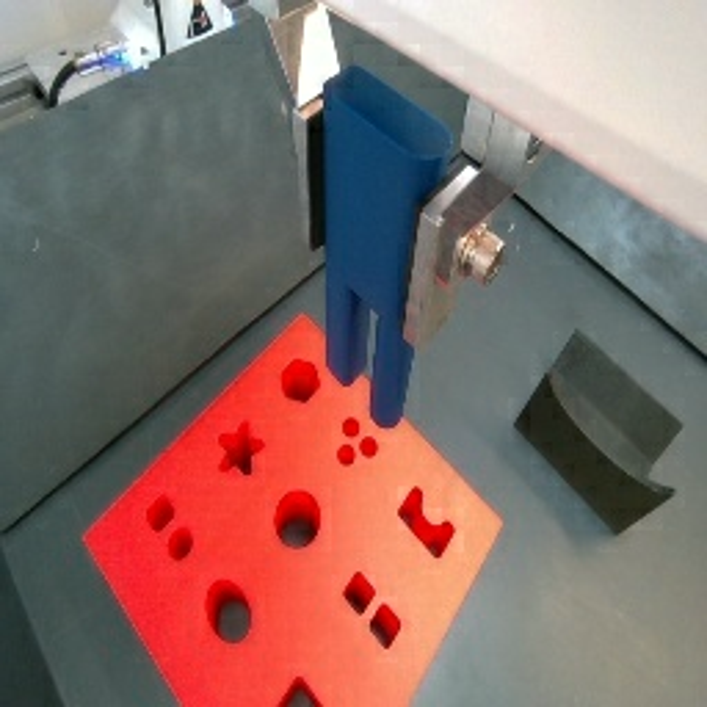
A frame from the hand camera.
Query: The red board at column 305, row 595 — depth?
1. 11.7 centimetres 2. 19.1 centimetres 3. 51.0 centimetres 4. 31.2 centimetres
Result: 4. 31.2 centimetres
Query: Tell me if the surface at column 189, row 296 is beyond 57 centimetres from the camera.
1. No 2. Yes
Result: 1. No
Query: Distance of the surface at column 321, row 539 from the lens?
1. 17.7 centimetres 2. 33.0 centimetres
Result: 2. 33.0 centimetres
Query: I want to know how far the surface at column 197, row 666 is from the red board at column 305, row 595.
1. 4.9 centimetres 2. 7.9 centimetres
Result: 2. 7.9 centimetres
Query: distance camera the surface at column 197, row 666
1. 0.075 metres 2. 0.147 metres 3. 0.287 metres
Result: 3. 0.287 metres
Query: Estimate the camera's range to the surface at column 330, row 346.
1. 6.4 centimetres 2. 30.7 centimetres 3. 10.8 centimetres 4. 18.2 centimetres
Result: 4. 18.2 centimetres
